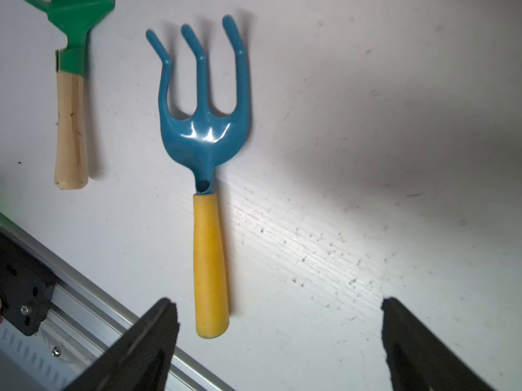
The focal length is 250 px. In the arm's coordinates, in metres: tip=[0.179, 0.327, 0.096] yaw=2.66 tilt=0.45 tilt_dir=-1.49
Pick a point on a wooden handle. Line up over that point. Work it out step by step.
Wooden handle: pixel (71, 79)
Where the gripper would land: (306, 234)
Error right in the picture ≈ -0.189 m
Error up in the picture ≈ 0.108 m
Picture right, in the arm's axes = (cos(yaw), sin(yaw)) = (cos(2.66), sin(2.66)) = (-0.886, 0.463)
Picture up, in the arm's axes = (-sin(yaw), cos(yaw)) = (-0.463, -0.886)
Move = error right · picture right + error up · picture up = -0.189 · (-0.886, 0.463) + 0.108 · (-0.463, -0.886) = (0.117, -0.183) m
Goal = tip + move = (0.179, 0.327) + (0.117, -0.183) = (0.296, 0.144) m
Length of the move = √(0.117² + (-0.183)²) = 0.217 m
Lined up before moving (within 0.02 m)? 0.217 ≥ 0.02, so no
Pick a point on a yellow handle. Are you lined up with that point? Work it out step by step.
Yellow handle: pixel (210, 267)
Where the gripper would land: (306, 234)
Error right in the picture ≈ -0.068 m
Error up in the picture ≈ -0.024 m
Picture right, in the arm's axes = (cos(yaw), sin(yaw)) = (cos(2.66), sin(2.66)) = (-0.886, 0.463)
Picture up, in the arm's axes = (-sin(yaw), cos(yaw)) = (-0.463, -0.886)
Move = error right · picture right + error up · picture up = -0.068 · (-0.886, 0.463) + (-0.024) · (-0.463, -0.886) = (0.071, -0.010) m
Goal = tip + move = (0.179, 0.327) + (0.071, -0.010) = (0.250, 0.317) m
Length of the move = √(0.071² + (-0.010)²) = 0.072 m
Lined up (within 0.02 m)? 0.072 ≥ 0.02, so no
